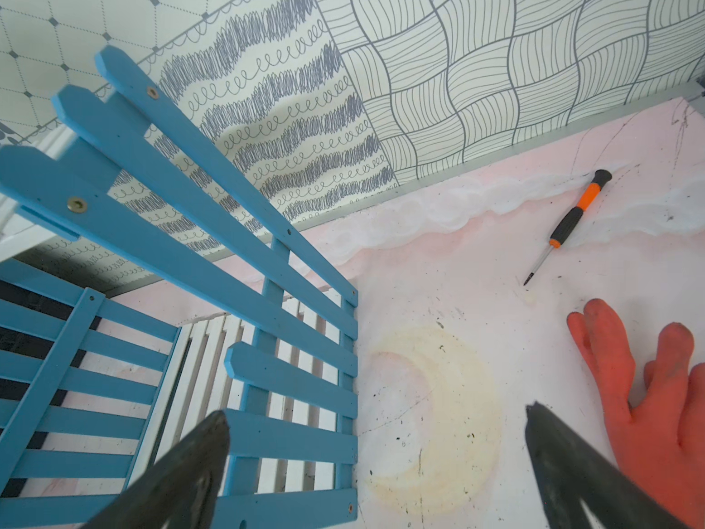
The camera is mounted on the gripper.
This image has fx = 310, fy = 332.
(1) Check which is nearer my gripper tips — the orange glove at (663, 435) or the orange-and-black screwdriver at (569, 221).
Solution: orange glove
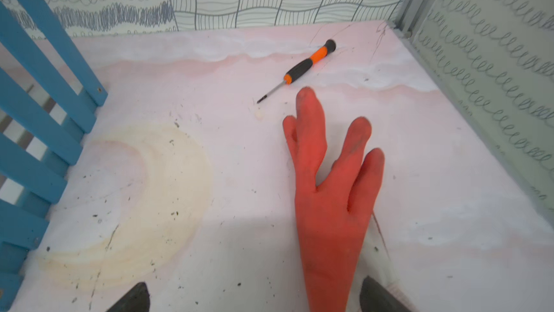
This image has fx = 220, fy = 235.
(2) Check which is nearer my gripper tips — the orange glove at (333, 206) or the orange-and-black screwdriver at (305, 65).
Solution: orange glove
